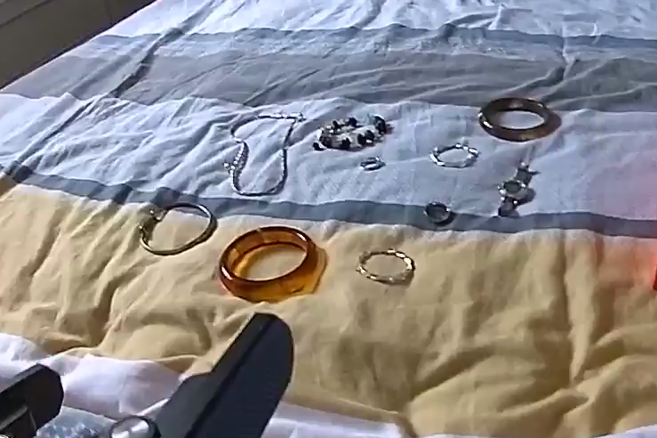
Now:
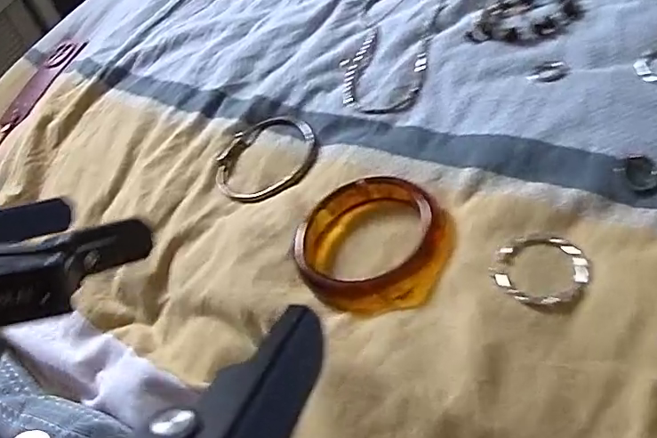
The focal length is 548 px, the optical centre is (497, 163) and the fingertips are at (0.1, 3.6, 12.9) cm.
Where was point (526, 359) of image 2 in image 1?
[385, 307]
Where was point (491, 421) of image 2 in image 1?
[370, 338]
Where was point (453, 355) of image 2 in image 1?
[339, 310]
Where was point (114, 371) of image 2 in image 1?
[73, 373]
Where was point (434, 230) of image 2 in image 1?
[312, 254]
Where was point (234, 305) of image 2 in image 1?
[179, 309]
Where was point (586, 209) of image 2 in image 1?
[406, 234]
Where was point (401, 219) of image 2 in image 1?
[287, 251]
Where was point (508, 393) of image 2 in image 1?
[378, 324]
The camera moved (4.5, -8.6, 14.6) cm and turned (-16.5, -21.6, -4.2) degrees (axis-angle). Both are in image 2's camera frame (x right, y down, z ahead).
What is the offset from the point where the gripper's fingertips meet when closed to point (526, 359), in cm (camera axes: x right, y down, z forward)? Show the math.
In image 1: (385, 307)
Lens distortion: small
With the camera's turn undone = (385, 307) rotated by (16.5, 21.6, 4.2) degrees = (591, 143)
Parallax in y = 143 − 359 = -216 px
Pixels from centre = 143 − 163 = -20 px
Depth = (focal length × move down − pixels from centre × move ahead) ÷ parallax = (548 × (-8.6) − (-20) × 14.6) ÷ (-216) = (-4712.8 − (-292)) ÷ (-216) = -4420.8 ÷ (-216) = 20.5 cm
Right of the camera ≈ 1.2 cm
Down from the camera ≈ 7.7 cm
Offset = (right, down, depth) − fingertips = (1.2, 7.7, 20.5) − (0.1, 3.6, 12.9) = (1.1, 4.1, 7.6) cm
Would the fingertips close on that exact spot? no
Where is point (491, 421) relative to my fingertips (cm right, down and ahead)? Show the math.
In image 1: (370, 338)
Lens distortion: large, but it mostly cancels out here
With the camera's turn undone = (370, 338) rotated by (16.5, 21.6, 4.2) degrees = (576, 170)
Parallax in y = 170 − 421 = -251 px
Pixels from centre = 170 − 163 = 7 px
Depth = (focal length × move down − pixels from centre × move ahead) ÷ parallax = (548 × (-8.6) − 7 × 14.6) ÷ (-251) = (-4712.8 − 102.2) ÷ (-251) = -4815 ÷ (-251) = 19.2 cm
Right of the camera ≈ -0.2 cm
Down from the camera ≈ 9.8 cm
Offset = (right, down, depth) − fingertips = (-0.2, 9.8, 19.2) − (0.1, 3.6, 12.9) = (-0.3, 6.2, 6.3) cm
Would the fingertips close on that exact spot? no
